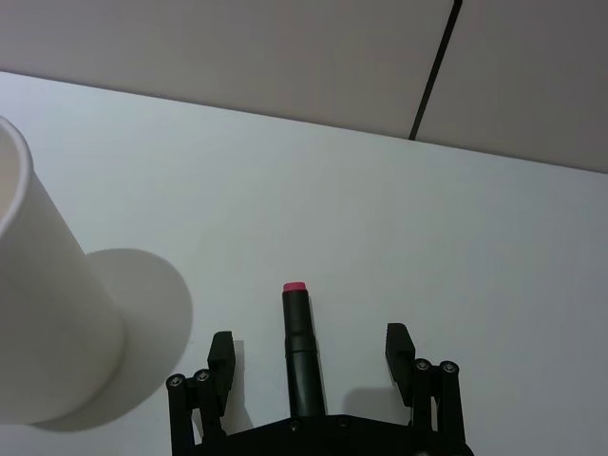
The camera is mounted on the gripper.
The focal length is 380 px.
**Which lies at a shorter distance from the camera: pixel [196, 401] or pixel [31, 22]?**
pixel [196, 401]

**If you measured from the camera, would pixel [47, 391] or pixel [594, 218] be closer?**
pixel [47, 391]

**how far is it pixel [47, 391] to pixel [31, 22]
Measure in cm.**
roughly 27.4 cm

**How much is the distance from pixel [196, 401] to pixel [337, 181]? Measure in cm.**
roughly 16.7 cm

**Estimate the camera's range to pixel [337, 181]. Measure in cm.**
roughly 25.7 cm

